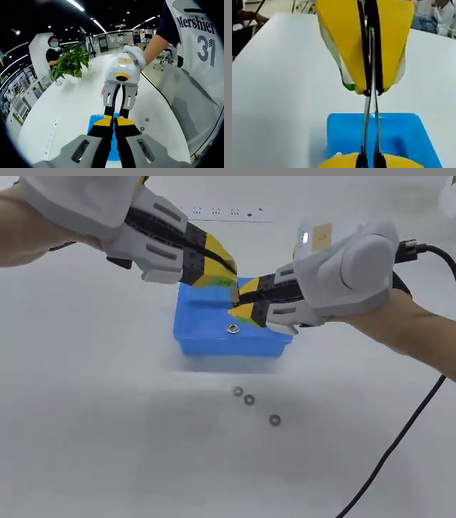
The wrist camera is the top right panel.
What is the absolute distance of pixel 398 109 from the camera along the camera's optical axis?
0.964 ft

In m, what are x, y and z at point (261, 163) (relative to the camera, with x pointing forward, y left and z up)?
(0.182, 0.110, -0.101)

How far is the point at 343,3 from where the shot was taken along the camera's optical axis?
0.08m

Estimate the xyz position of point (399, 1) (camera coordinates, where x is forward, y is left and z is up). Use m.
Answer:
(0.079, -0.028, 0.044)

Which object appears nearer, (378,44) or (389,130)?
(378,44)

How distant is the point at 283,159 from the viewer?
0.19 m

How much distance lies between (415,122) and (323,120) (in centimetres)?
13.4

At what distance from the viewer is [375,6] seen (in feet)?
0.26

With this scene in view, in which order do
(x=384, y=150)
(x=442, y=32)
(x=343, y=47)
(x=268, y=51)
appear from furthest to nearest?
(x=442, y=32), (x=268, y=51), (x=384, y=150), (x=343, y=47)

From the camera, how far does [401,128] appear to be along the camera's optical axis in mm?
224

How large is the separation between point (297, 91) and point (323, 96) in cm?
4.9

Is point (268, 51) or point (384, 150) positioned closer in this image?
point (384, 150)

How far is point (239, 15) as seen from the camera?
33.13 inches

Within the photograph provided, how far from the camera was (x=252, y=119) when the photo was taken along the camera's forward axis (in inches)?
9.19

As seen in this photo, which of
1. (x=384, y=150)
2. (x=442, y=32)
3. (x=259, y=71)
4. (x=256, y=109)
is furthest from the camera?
(x=442, y=32)

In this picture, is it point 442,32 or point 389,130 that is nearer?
point 389,130

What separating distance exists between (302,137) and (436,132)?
22.2 cm

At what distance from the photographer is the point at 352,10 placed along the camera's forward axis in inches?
3.05

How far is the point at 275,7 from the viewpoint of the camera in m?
3.06

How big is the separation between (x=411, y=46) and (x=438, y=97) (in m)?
0.27

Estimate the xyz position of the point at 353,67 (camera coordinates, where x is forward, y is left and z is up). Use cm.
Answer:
(7.4, -0.4, 0.7)

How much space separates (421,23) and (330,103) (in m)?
2.15

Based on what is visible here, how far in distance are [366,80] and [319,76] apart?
276mm
